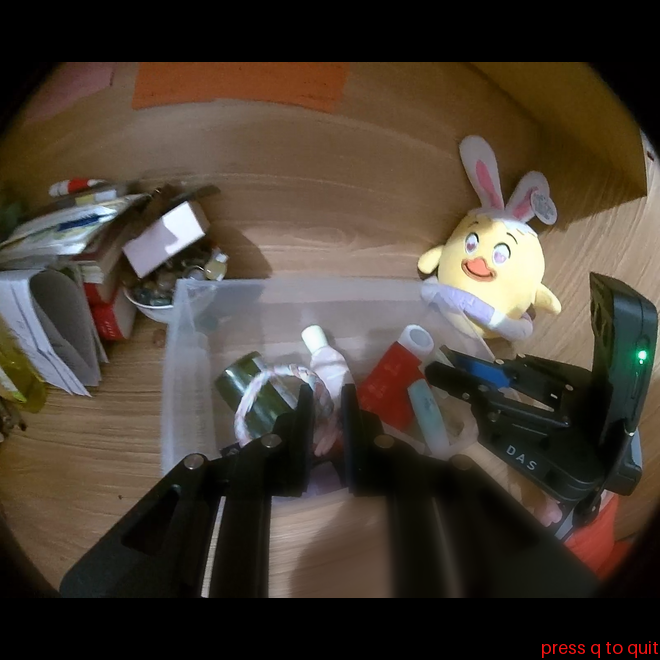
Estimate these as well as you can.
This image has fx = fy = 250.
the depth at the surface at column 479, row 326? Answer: ~27.1 cm
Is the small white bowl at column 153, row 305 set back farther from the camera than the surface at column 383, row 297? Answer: no
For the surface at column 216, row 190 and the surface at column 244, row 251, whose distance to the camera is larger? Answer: the surface at column 244, row 251
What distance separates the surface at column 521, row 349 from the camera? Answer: ~32.3 cm
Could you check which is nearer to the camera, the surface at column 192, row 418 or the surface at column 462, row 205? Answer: the surface at column 192, row 418
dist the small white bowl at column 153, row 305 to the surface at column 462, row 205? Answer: ~40.7 cm
